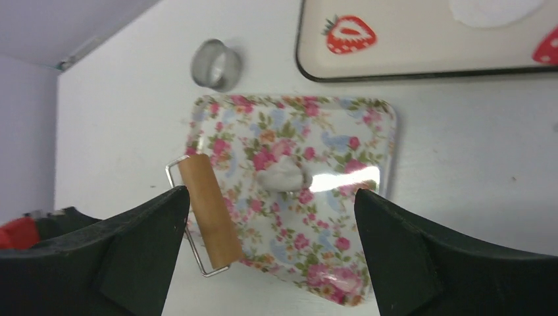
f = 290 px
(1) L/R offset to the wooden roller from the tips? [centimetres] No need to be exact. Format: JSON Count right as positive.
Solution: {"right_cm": -5}
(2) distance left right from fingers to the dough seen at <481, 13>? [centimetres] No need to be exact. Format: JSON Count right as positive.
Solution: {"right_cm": 19}
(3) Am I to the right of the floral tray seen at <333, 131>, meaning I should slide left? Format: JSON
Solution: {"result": false}
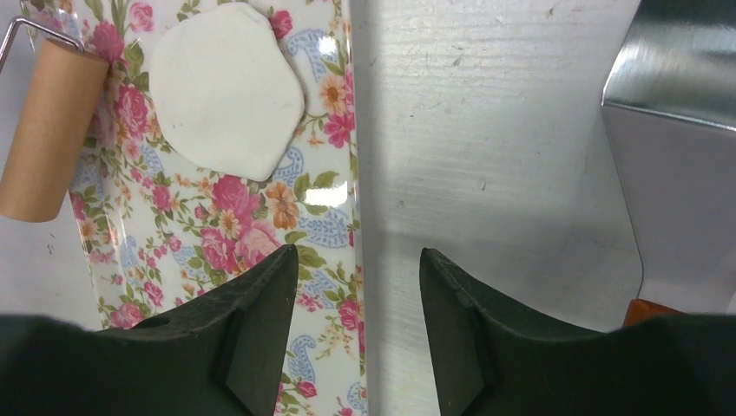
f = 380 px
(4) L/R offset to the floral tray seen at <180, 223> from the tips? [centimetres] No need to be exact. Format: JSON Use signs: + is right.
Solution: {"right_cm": -11}
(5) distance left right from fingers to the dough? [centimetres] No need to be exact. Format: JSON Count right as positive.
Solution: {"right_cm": -7}
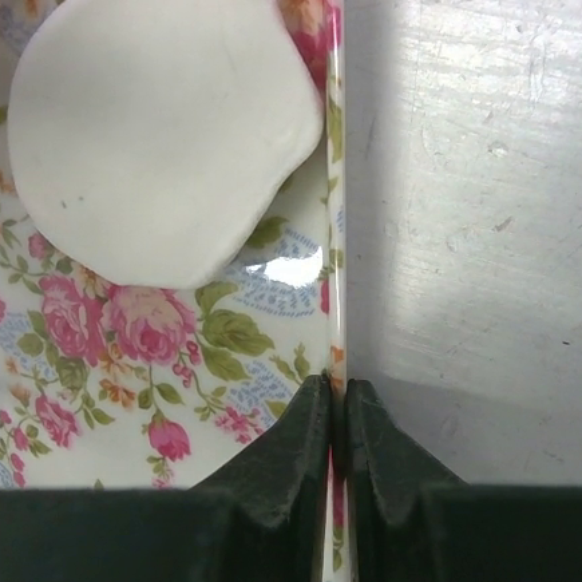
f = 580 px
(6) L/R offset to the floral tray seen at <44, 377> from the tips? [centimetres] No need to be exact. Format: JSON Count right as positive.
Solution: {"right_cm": -10}
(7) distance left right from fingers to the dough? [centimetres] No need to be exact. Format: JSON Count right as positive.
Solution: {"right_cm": -4}
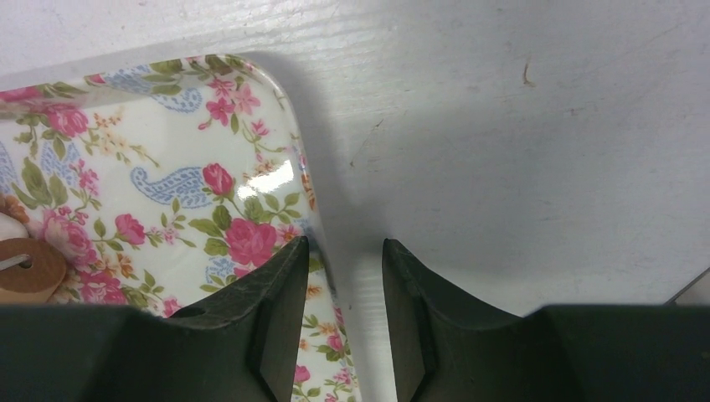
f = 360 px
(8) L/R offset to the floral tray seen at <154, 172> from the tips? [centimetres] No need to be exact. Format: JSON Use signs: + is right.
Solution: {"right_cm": -8}
